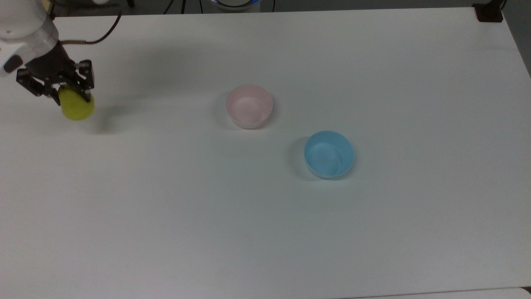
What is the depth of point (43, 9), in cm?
60.4
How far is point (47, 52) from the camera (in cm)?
64.8
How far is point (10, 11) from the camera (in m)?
0.547
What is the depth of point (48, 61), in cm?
65.6
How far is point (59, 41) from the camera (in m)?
0.672
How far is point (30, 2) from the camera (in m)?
0.568
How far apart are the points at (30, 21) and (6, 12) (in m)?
0.038
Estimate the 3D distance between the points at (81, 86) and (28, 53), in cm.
15.2
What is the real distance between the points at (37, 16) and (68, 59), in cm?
11.8
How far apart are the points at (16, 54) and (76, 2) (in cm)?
13.6
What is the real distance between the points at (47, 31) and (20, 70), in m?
0.152
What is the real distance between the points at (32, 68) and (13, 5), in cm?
13.9
